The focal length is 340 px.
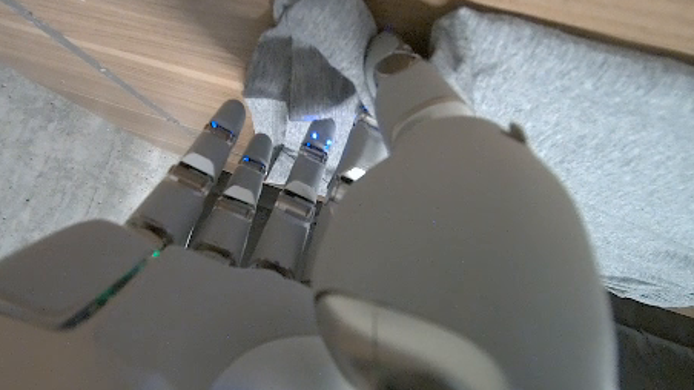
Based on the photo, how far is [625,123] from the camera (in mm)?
149

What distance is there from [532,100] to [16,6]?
31.3 cm

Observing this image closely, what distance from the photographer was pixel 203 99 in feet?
0.93

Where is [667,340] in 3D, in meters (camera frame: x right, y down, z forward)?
(0.554, 0.235, 0.698)

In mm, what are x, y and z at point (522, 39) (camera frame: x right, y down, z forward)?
(56, -47, 120)

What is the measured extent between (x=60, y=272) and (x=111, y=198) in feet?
2.22

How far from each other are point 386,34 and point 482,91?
4.6 centimetres

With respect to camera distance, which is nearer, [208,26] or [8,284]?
[8,284]

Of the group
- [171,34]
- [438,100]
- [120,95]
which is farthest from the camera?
[120,95]

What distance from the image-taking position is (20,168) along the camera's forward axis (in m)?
0.42

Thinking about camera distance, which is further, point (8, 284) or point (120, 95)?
point (120, 95)

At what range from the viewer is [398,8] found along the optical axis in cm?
12.3

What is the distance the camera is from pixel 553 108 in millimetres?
148

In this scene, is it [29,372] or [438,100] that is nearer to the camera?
[29,372]

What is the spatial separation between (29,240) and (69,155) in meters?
0.13

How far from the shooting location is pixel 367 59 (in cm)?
12.6

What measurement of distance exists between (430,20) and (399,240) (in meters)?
0.10

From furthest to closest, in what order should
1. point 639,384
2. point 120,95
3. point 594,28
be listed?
point 639,384 > point 120,95 > point 594,28

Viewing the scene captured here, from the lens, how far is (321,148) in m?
0.16

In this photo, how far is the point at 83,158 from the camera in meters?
0.52

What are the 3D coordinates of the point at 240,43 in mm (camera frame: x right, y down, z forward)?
(-58, -75, 173)

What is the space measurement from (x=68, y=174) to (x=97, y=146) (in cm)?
6.6

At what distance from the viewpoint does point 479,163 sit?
58 mm
